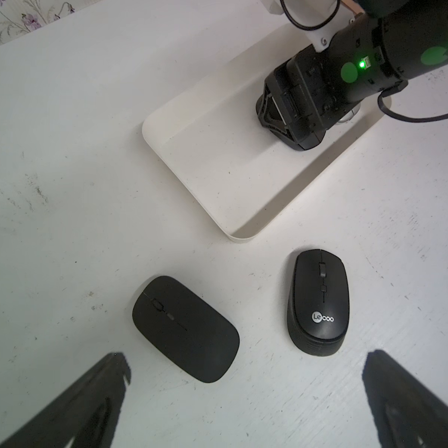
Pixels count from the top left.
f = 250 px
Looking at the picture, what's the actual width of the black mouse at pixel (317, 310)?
0.059 metres.
